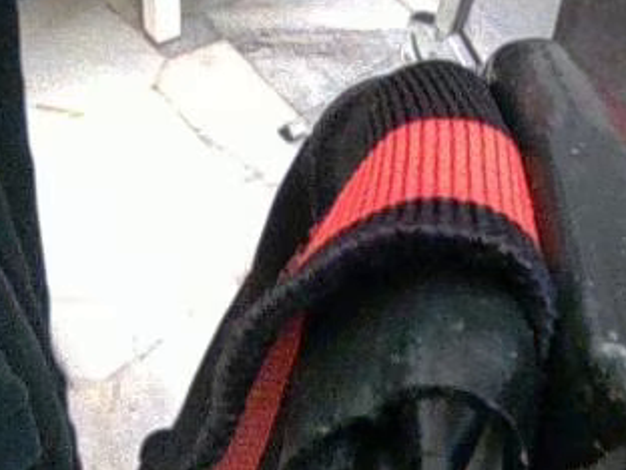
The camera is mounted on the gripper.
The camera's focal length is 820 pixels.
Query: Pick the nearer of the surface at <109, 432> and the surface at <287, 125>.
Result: The surface at <109, 432>
